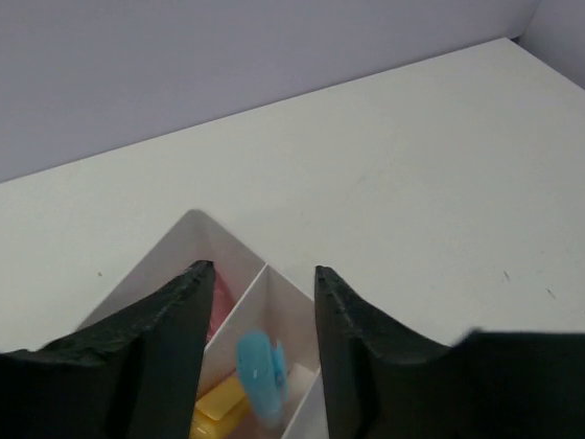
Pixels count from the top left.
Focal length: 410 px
spatial distance the surface at x=571, y=188 to the surface at x=273, y=213 (cm) = 30.7
the surface at x=244, y=312/the surface at x=273, y=213 closer to camera = surface at x=244, y=312
estimated depth of the surface at x=365, y=271 (cm) = 35.4
the surface at x=311, y=13 depth value (cm) = 42.2
point-to-point distance the surface at x=365, y=271–the surface at x=244, y=312 (cm) = 16.5
